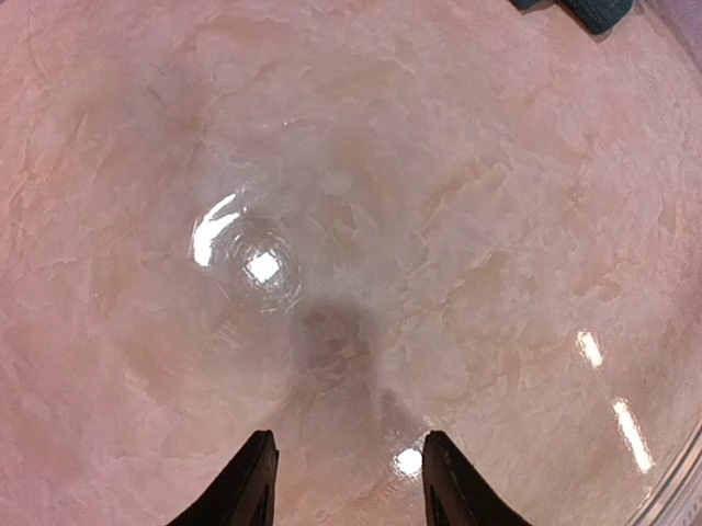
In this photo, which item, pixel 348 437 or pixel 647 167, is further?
pixel 647 167

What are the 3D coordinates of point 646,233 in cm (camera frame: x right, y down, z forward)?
(23.8, -1.9, 23.2)

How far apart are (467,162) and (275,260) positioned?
12.7 cm

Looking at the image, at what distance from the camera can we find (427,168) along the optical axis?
0.209 metres

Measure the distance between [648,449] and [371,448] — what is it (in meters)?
0.246

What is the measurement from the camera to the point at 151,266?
0.594 feet

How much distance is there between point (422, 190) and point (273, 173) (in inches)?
3.30

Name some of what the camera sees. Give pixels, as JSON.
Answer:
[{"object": "shorts", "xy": [598, 11]}]

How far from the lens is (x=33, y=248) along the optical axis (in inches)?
6.70

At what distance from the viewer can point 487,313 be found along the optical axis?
0.204 metres

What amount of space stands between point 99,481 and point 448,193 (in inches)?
10.69

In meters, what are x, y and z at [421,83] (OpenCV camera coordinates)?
(0.047, -0.110, 0.217)

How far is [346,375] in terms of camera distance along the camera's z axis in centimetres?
18.9

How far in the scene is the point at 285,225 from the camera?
19.4cm

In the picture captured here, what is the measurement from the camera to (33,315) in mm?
166

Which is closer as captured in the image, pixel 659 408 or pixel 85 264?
pixel 85 264

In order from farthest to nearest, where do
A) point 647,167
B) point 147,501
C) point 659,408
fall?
point 647,167, point 659,408, point 147,501

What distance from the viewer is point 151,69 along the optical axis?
0.635 ft
